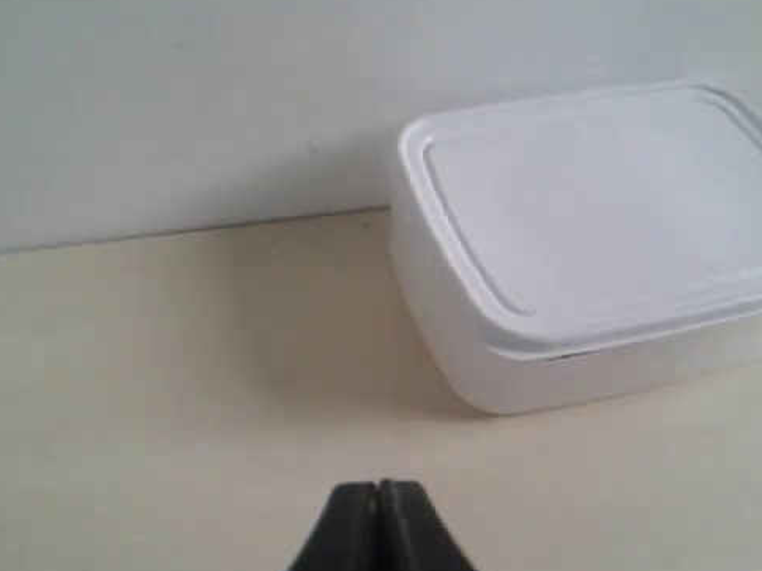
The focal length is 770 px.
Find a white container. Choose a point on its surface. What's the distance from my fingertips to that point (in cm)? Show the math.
Where the fingertips would meet: pixel (380, 539), depth ≈ 12.0 cm
White container: pixel (605, 242), depth ≈ 31.4 cm
Forward = object depth − fingertip depth = 31.4 − 12.0 = 19.4 cm
Right of the fingertips ≈ 9.3 cm
Down from the fingertips ≈ -6.8 cm
Distance = √(forward² + right² + down²) = √(19.4² + 9.3² + (-6.8)²) = 22.6 cm
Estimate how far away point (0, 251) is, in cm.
35.7
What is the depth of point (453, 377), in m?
0.33
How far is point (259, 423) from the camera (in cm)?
32.1
